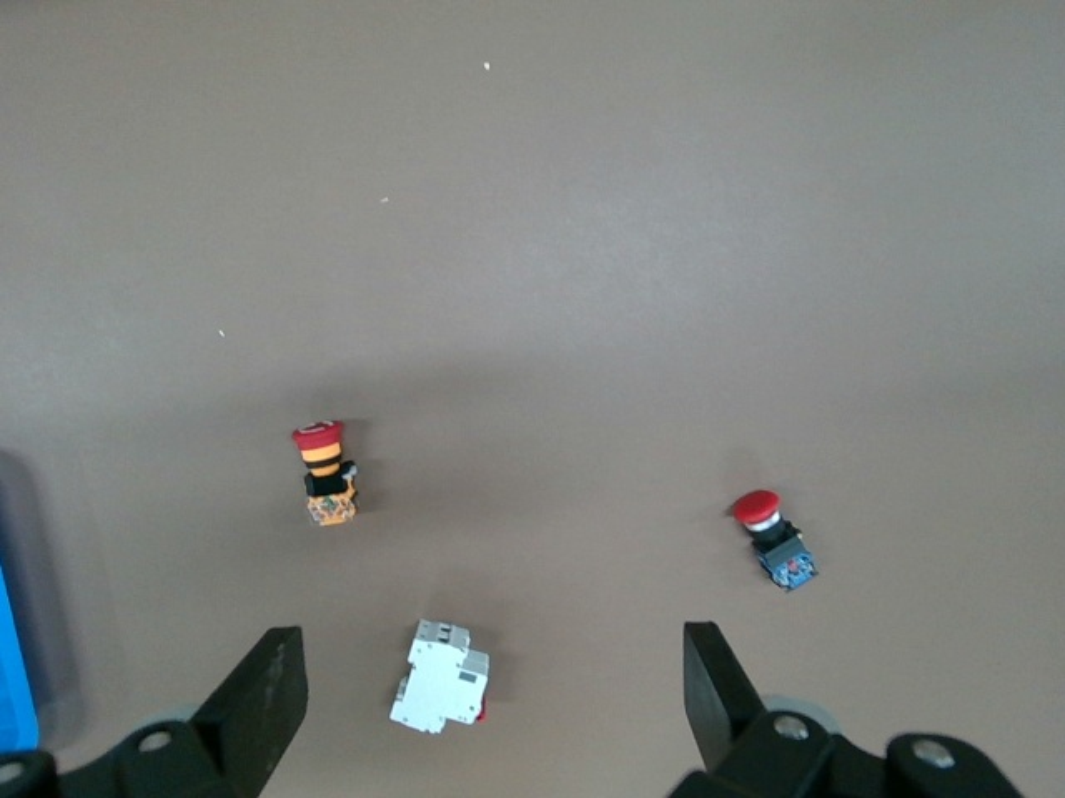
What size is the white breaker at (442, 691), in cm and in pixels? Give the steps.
Real span ≈ 8.7 cm
Edge pixels: (430, 733), (463, 626)
Span in the image = √((463 − 430)² + (733 − 626)²) = 112 px
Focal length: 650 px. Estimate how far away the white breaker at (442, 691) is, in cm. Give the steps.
Depth = focal length × real span / span in the image = 650 × 8.7 / 112 = 50.5 cm
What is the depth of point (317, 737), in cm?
55.6
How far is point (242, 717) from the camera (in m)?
0.12
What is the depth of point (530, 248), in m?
0.51
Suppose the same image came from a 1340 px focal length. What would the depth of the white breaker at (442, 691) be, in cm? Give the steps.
Depth = focal length × real span / span in the image = 1340 × 8.7 / 112 = 104.1 cm
